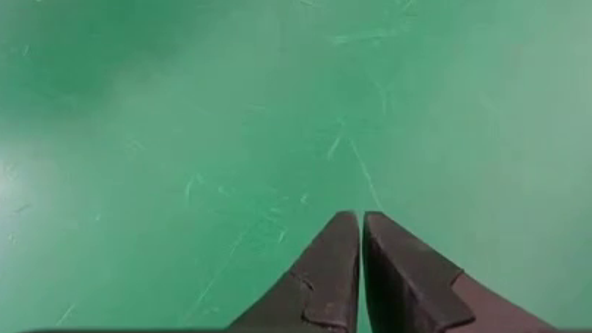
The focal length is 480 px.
Need to know the nearer one: the spot at 506,273 or the spot at 176,162. spot at 506,273
Need to know the nearer one: the spot at 113,93 or the spot at 260,187. spot at 260,187
distance the spot at 457,122 and the spot at 176,162
[cm] Leave out the unit. 10.5
So how far away from us is the spot at 446,43 in this picture in cm? Leave out the unit. 18.4
Give the depth of the spot at 372,170 relative to the camera. [cm] Leave out the unit. 16.6
